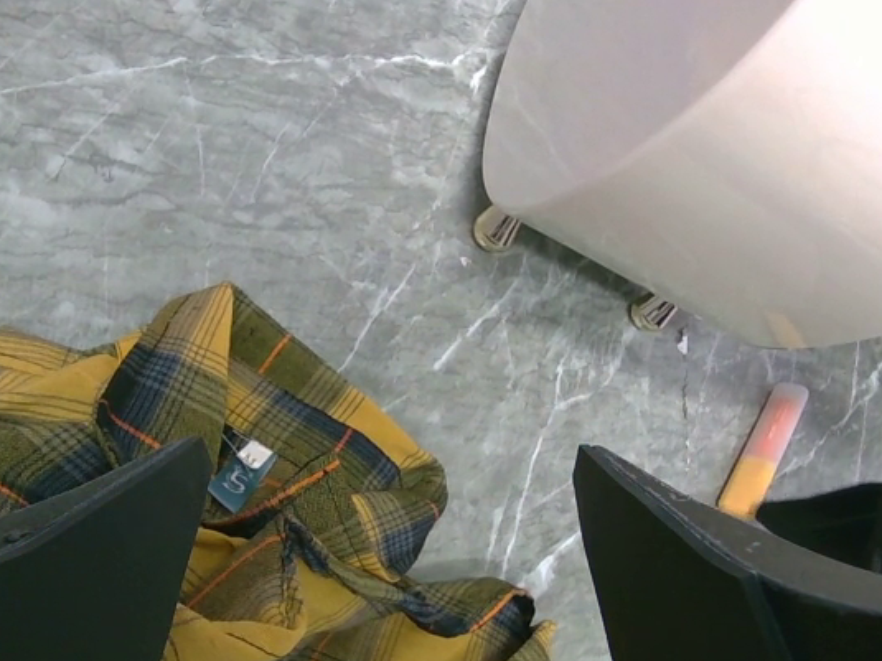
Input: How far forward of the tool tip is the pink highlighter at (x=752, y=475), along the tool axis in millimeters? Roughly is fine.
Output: Roughly 147 millimeters.
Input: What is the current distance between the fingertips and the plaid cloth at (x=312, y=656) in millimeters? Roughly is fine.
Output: roughly 169 millimeters
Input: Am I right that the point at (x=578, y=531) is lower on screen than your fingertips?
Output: Yes.
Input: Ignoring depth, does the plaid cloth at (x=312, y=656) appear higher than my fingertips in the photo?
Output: No.
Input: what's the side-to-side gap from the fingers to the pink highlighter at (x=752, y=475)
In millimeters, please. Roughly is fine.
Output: Just about 231 millimeters right.
